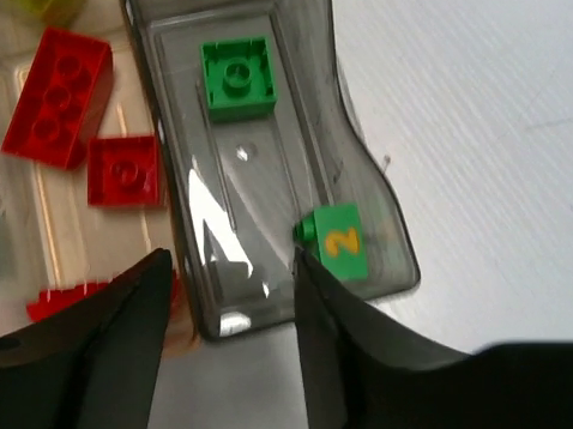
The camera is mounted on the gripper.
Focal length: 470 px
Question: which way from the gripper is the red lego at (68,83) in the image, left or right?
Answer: Left

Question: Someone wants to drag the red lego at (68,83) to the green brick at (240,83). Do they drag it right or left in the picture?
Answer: Right

